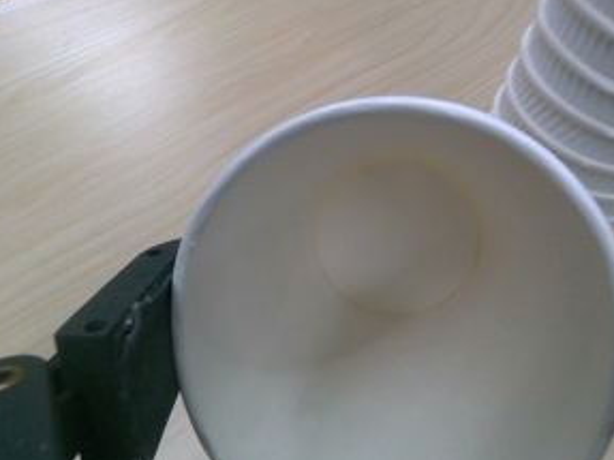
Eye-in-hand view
In the actual world, the spot at (557, 46) is how far from the spot at (416, 431)?
Answer: roughly 13cm
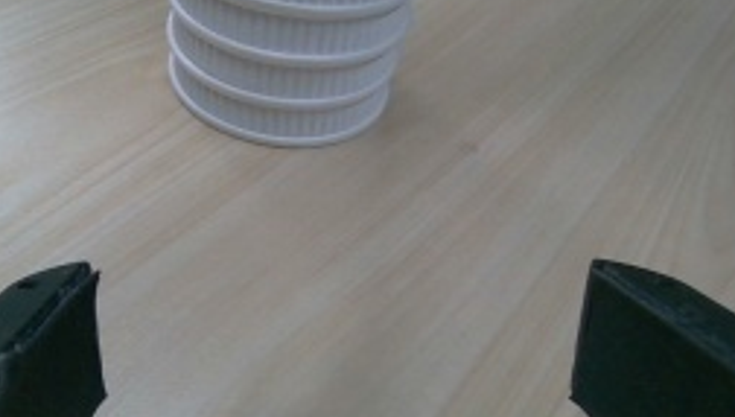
In the actual world, the spot at (538, 395) is how far from the spot at (438, 275)?
Answer: roughly 4cm
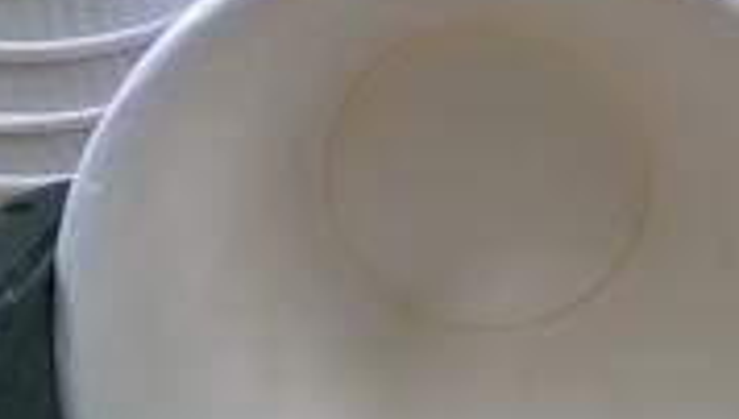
In the actual world, the spot at (263, 64) is how far from the spot at (450, 271)?
Answer: roughly 5cm
